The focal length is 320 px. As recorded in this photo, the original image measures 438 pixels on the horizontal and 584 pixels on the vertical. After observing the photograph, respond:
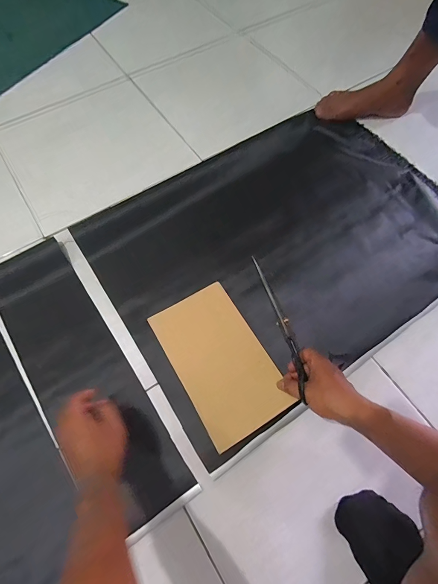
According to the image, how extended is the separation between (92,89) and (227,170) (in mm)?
471

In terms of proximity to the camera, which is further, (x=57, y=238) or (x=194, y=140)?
(x=194, y=140)

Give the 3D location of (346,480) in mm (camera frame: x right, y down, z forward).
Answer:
(193, 287, 480)

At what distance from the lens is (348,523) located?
0.463 m

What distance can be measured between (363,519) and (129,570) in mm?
344

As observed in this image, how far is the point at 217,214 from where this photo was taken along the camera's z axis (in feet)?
2.194

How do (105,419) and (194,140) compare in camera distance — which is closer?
(105,419)

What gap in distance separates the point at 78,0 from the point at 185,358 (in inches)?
50.82

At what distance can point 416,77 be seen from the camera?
706 mm

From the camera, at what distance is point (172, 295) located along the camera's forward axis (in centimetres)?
64.1

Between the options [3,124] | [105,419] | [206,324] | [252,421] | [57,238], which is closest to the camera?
[105,419]

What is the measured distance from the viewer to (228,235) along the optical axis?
2.176ft

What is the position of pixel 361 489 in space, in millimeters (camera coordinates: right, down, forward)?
(214, 296, 473)

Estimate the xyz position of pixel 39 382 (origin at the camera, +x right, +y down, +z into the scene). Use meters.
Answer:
(-0.313, 0.158, 0.552)

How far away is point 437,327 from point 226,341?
16.58 inches

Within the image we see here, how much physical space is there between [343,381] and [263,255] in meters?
0.304

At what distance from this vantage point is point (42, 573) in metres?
0.469

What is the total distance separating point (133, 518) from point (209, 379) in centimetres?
22.3

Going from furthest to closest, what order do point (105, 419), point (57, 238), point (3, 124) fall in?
point (3, 124) → point (57, 238) → point (105, 419)

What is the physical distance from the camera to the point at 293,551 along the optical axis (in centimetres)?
45.7

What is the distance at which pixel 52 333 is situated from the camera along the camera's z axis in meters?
0.589

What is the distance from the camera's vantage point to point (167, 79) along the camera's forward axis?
87.3 cm
